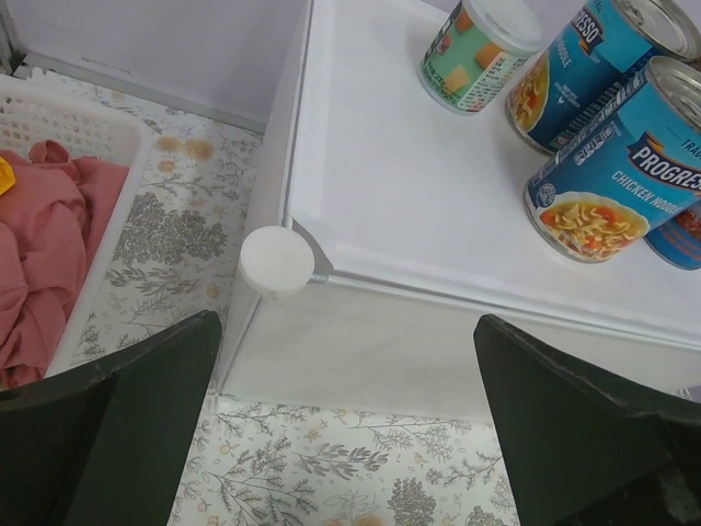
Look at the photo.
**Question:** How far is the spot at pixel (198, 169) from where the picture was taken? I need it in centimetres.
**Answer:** 58.7

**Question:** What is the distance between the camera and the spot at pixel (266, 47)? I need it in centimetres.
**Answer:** 56.7

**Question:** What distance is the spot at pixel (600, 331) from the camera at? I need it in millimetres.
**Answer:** 277

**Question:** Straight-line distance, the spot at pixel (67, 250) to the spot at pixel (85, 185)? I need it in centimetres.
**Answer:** 12.2

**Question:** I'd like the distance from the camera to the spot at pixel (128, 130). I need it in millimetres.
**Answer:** 460

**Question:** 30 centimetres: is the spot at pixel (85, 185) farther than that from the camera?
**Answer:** yes

